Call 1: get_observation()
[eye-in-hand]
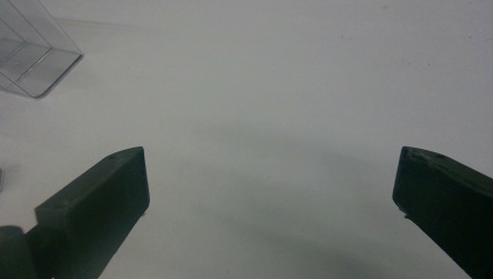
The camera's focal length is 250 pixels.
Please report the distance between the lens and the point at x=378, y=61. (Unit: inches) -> It's about 7.1 inches away.
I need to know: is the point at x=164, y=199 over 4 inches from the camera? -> Yep
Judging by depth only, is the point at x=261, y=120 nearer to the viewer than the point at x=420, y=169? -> Nope
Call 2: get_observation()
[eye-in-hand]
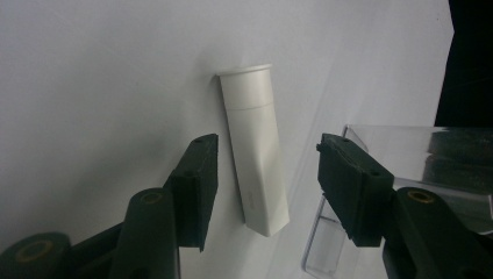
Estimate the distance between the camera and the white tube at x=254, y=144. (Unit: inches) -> Somewhere near 4.8 inches.
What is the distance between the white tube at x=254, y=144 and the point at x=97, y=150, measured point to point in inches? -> Estimated: 2.6 inches.
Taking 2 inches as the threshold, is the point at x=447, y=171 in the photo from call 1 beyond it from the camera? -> Yep
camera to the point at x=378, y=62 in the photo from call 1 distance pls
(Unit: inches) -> That's 7.1 inches.
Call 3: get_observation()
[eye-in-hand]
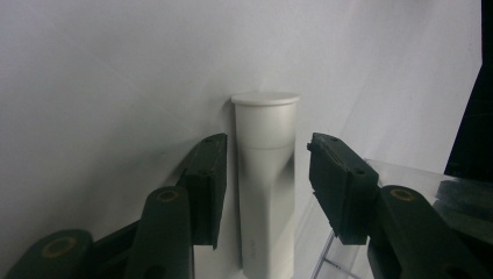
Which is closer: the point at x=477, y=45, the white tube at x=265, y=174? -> Closer: the white tube at x=265, y=174
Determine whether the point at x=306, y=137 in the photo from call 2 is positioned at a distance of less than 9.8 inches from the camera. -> Yep
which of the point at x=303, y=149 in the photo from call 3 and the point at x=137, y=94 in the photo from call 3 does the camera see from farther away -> It's the point at x=303, y=149 in the photo from call 3.
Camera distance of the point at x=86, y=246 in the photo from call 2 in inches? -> Roughly 2.2 inches from the viewpoint.
